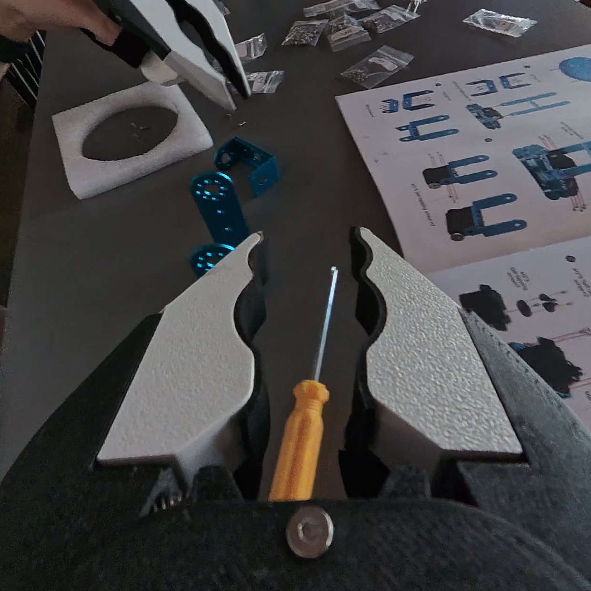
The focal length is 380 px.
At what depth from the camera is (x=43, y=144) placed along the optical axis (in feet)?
1.168

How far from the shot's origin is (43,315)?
0.258 m

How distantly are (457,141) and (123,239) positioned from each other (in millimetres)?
261

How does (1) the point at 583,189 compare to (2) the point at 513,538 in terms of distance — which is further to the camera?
(1) the point at 583,189

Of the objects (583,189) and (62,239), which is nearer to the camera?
(583,189)

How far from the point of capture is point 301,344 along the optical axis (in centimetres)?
22.2

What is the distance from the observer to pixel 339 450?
7.56 inches

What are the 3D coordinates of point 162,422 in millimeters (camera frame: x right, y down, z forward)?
(-23, 22, 72)

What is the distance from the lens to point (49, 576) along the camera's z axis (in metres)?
0.054

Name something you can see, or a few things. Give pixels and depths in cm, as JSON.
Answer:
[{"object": "yellow screwdriver", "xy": [299, 441], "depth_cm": 18.2}, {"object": "table", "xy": [98, 254], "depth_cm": 27.9}]

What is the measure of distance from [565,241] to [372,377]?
224 mm

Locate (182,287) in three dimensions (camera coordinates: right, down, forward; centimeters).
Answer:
(-7.3, -0.7, 25.4)

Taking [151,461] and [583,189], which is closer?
[151,461]

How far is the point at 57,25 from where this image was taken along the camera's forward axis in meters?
0.291

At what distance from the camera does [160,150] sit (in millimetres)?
311

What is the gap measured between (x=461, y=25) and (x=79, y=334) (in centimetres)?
45.5

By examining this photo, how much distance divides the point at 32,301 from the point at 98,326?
0.183 feet

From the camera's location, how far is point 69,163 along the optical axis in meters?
0.316
